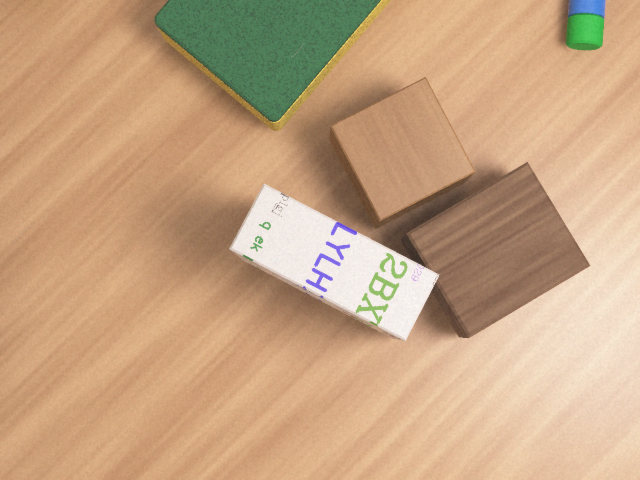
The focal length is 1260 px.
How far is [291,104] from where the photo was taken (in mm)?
531

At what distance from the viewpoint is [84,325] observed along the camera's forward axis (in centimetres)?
55.5

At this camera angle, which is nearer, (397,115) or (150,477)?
(397,115)

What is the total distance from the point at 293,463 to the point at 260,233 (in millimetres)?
128

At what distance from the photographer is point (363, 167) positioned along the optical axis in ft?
1.69

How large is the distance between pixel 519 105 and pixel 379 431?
0.517 ft

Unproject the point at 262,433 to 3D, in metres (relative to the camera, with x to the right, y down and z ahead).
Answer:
(-0.025, 0.085, 0.551)

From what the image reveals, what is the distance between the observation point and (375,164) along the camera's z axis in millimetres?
514

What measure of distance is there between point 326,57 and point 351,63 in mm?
34

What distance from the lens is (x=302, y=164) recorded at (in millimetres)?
559

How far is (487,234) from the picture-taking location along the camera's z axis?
0.52 meters

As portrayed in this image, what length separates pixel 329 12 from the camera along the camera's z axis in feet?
1.74

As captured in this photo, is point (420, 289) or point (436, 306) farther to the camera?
point (436, 306)

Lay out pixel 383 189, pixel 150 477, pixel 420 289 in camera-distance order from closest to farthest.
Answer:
1. pixel 420 289
2. pixel 383 189
3. pixel 150 477

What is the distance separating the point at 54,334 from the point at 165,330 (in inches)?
1.93

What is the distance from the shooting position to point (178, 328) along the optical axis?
554 millimetres

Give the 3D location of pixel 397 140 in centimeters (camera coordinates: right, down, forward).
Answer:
(3.2, -4.1, 51.5)
